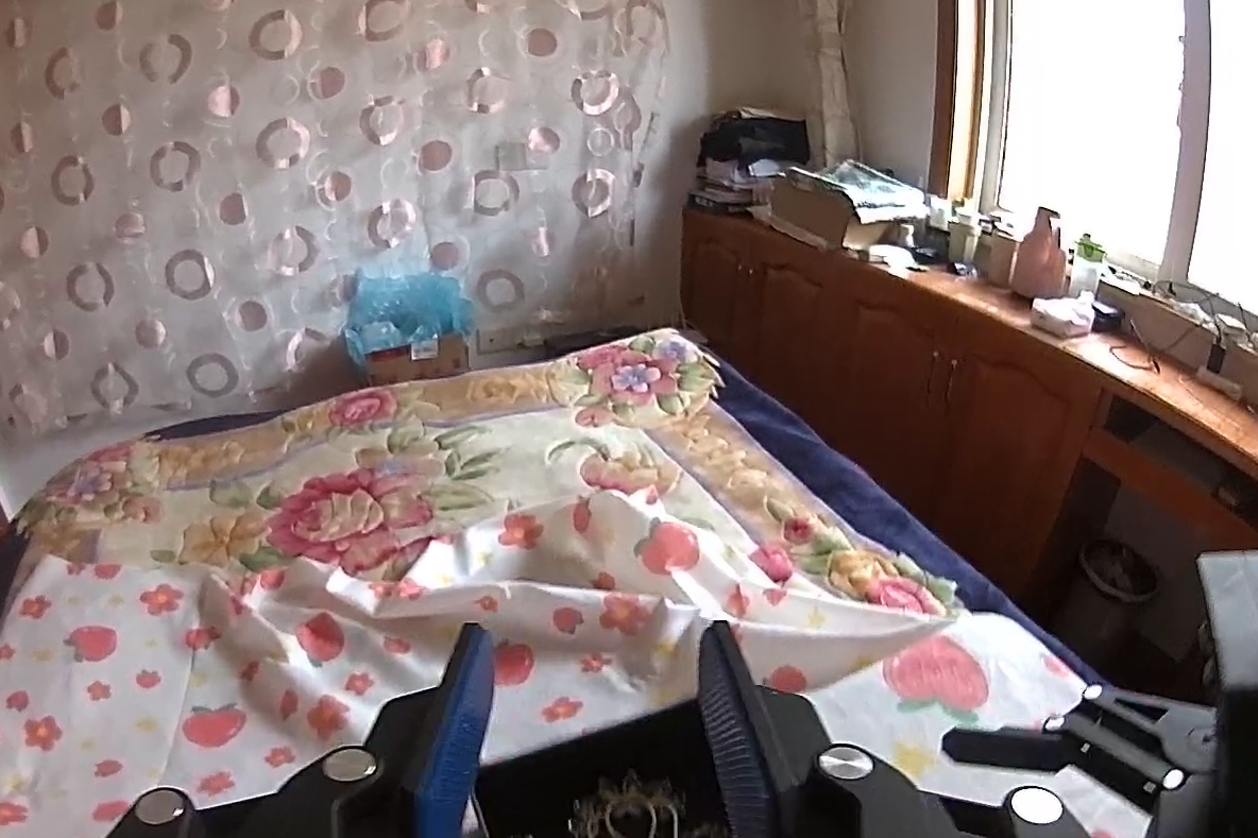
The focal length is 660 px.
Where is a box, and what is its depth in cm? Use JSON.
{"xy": [442, 356], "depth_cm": 176.9}
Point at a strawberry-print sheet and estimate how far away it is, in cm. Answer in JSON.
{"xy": [123, 677], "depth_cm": 62.7}
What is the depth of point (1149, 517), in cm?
122.7
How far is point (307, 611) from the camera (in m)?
0.78
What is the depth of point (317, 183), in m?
1.59
